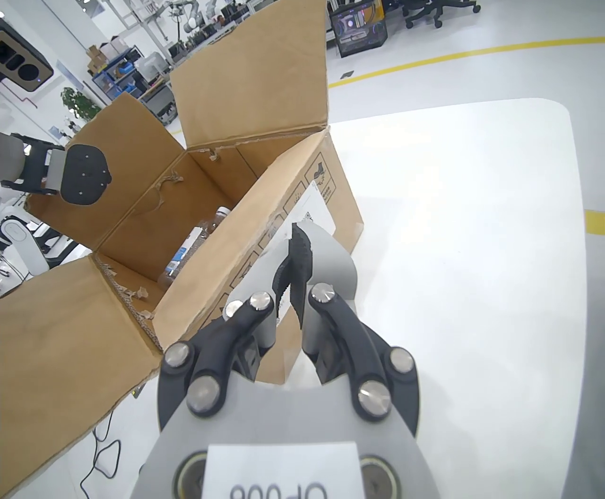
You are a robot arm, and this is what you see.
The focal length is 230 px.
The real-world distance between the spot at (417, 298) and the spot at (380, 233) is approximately 3.9in.
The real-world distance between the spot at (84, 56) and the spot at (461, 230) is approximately 265.6in.
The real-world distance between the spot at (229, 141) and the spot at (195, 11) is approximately 209.2in.
